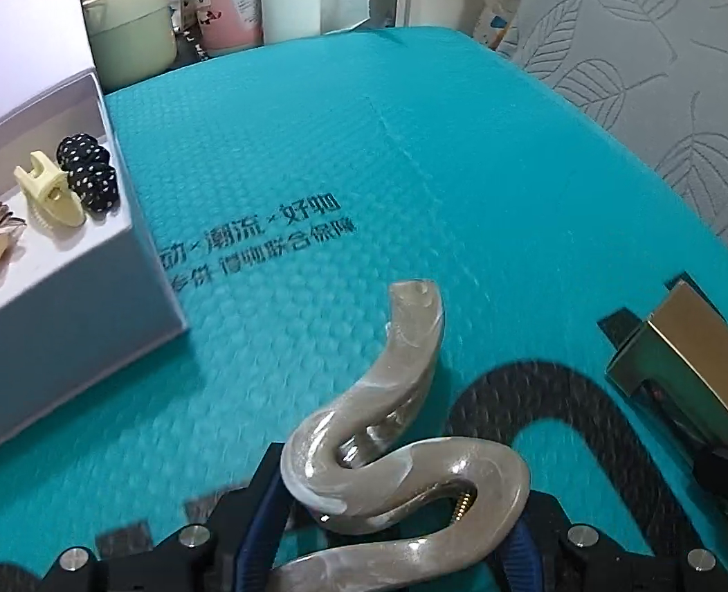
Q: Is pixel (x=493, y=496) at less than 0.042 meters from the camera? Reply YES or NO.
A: NO.
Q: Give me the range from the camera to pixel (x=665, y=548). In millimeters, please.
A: Around 108 millimeters.
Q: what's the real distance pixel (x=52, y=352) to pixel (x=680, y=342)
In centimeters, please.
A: Around 22.9 centimeters.
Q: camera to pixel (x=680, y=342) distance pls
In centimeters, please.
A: Around 12.0 centimeters.
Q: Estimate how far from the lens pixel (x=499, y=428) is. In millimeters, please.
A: Around 141 millimeters.
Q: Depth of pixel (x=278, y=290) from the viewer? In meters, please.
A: Around 0.178 meters.
